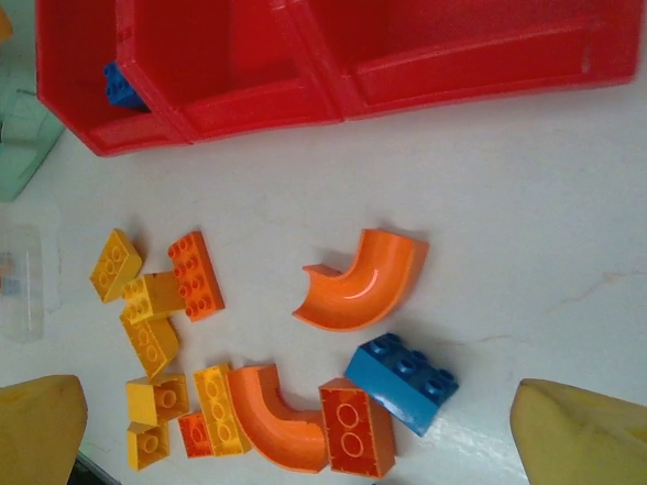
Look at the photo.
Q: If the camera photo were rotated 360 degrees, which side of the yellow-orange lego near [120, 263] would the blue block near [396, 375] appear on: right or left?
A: right
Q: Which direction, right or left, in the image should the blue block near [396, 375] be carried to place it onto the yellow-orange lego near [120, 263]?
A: left
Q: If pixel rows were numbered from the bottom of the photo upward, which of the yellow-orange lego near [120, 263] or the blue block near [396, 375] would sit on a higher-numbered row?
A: the yellow-orange lego
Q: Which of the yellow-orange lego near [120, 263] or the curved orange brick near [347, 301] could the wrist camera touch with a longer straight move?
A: the yellow-orange lego
